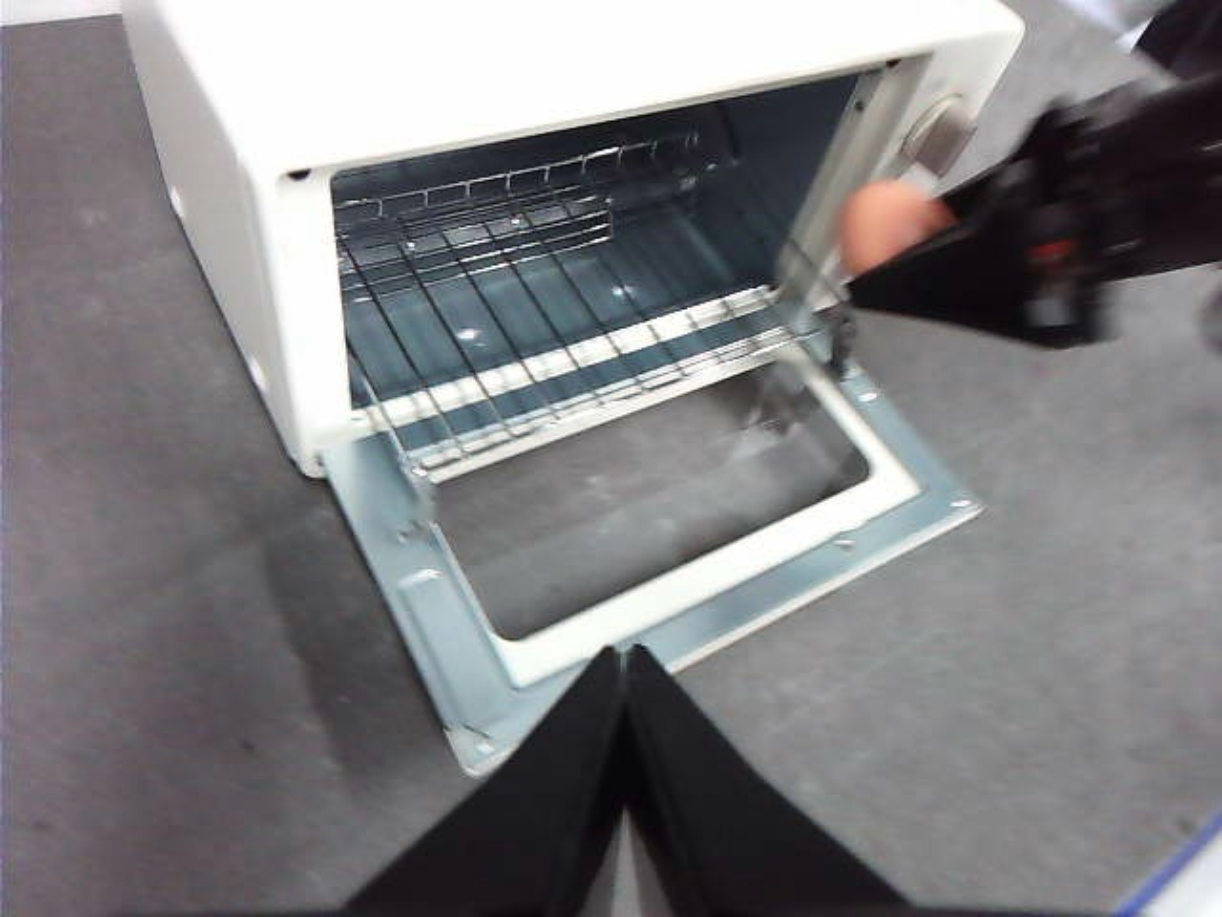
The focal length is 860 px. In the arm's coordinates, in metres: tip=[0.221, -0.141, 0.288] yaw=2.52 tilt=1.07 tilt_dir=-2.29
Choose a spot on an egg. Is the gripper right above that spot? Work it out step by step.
Egg: at (892, 220)
Spot straight below the gripper: below the picture
Error right in the picture ≈ 0.130 m
Error up in the picture ≈ 0.260 m
Picture right, in the arm's axes = (cos(yaw), sin(yaw)) = (cos(2.52), sin(2.52)) = (-0.813, 0.582)
Picture up, in the arm's axes = (-sin(yaw), cos(yaw)) = (-0.582, -0.813)
Move = error right × picture right + error up × picture up = 0.130 × (-0.813, 0.582) + 0.260 × (-0.582, -0.813) = (-0.257, -0.136) m
Goal = tip + move = (0.221, -0.141) + (-0.257, -0.136) = (-0.036, -0.277) m
Distance to move = √((-0.257)² + (-0.136)²) = 0.291 m
Lined up (within 0.02 m)? 0.291 ≥ 0.02, so no
